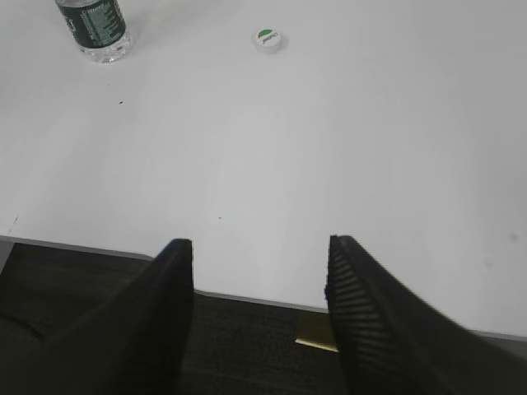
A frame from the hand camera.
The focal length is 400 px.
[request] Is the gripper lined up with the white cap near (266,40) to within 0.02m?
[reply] No.
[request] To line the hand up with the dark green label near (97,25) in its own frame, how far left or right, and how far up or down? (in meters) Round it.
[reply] Left: 0.17m; up: 0.05m.
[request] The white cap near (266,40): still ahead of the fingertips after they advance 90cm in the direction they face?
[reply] No.
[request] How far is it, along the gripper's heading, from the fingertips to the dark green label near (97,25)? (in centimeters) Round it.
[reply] 37cm.
